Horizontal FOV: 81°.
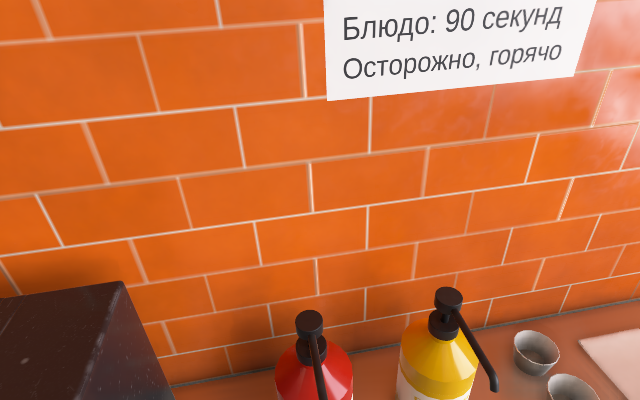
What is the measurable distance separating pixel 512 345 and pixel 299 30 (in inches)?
24.18

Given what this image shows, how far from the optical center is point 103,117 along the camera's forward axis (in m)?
0.381

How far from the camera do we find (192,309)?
537 millimetres

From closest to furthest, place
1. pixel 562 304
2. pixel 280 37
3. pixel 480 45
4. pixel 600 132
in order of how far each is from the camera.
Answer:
pixel 280 37
pixel 480 45
pixel 600 132
pixel 562 304

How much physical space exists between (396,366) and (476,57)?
48.5 cm

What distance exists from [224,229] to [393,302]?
0.983ft

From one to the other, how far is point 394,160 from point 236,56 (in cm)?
22.0

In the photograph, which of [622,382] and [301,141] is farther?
[622,382]

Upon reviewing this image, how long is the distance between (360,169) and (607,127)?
0.338 meters

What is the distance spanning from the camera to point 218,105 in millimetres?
395

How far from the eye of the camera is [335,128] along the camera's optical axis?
43.2 cm

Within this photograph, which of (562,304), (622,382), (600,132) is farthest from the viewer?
(562,304)

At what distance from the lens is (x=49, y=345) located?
0.344 m

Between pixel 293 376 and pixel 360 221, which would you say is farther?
pixel 360 221

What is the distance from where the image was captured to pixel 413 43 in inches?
15.64

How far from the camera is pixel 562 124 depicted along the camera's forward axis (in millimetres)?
485

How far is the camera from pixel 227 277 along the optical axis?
0.518 metres

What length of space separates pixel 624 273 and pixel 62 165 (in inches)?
34.59

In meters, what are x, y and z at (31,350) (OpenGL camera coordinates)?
(-0.260, -0.136, -0.340)

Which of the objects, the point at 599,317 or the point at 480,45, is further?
the point at 599,317

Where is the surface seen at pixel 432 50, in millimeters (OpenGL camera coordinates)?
(121, 160, -405)

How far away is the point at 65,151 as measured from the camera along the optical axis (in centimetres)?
39.2

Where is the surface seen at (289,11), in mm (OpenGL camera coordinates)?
(-29, 180, -361)
